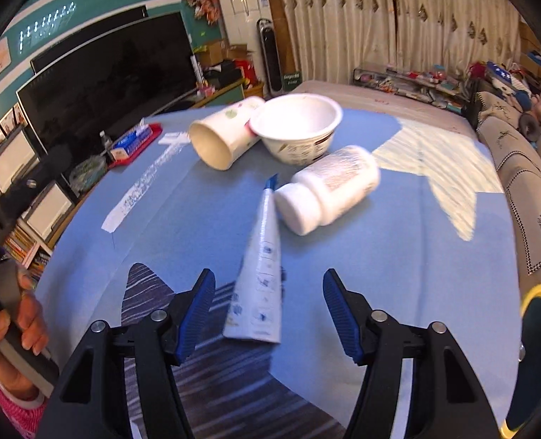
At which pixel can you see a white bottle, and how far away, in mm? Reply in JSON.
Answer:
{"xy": [330, 190], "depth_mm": 157}

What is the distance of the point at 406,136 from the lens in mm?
219

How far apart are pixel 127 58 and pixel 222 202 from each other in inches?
69.03

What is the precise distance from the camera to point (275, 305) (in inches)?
5.12

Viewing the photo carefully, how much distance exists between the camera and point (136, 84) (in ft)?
3.928

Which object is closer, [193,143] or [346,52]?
[193,143]

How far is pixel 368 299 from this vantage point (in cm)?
13.6

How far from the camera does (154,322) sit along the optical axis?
0.217 ft

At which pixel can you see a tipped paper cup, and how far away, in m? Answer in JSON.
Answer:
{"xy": [224, 137], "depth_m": 0.210}

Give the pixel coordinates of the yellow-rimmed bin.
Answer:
(534, 306)

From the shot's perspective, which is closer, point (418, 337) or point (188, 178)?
point (418, 337)

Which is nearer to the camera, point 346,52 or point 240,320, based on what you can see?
point 240,320

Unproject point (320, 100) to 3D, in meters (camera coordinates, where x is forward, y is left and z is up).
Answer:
(0.214, -0.056, 0.133)

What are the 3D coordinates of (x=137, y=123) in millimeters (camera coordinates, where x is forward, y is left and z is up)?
(1359, 1046, 756)

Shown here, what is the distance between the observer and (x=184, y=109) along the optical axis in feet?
4.710

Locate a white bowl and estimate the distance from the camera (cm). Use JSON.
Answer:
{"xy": [298, 126], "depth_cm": 22.0}

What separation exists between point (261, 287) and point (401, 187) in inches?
6.70

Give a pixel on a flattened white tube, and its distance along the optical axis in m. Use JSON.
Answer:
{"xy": [261, 271], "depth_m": 0.139}

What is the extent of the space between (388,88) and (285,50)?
1224 millimetres

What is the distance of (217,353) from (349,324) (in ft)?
0.328

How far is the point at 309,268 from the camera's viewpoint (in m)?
0.159

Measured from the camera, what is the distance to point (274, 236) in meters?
0.157
